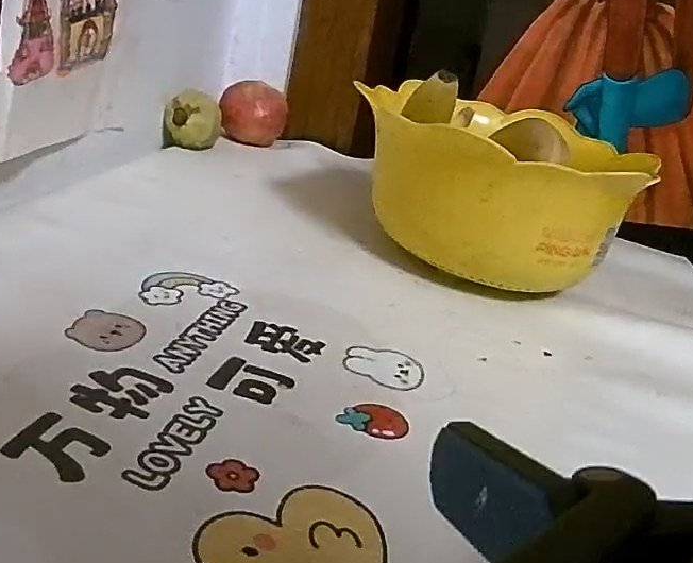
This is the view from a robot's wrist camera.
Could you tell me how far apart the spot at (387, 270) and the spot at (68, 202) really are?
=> 8.3 inches.
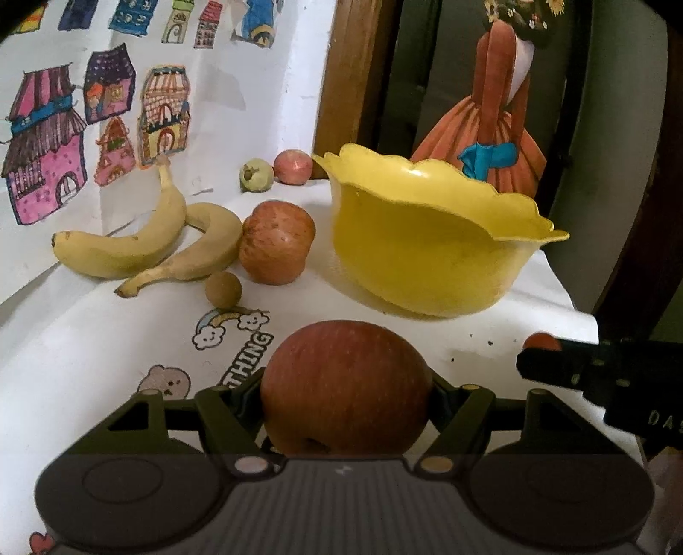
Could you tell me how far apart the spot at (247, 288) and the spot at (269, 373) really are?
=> 5.9 inches.
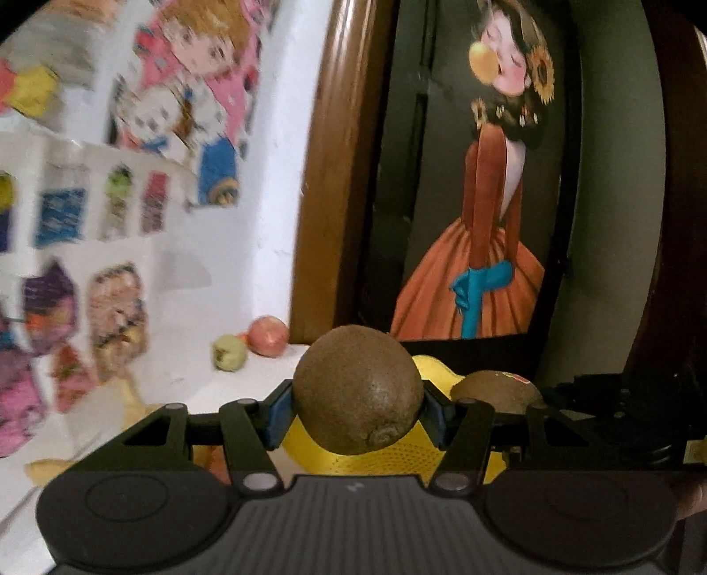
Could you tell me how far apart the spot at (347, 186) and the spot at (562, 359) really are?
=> 50.5 inches.
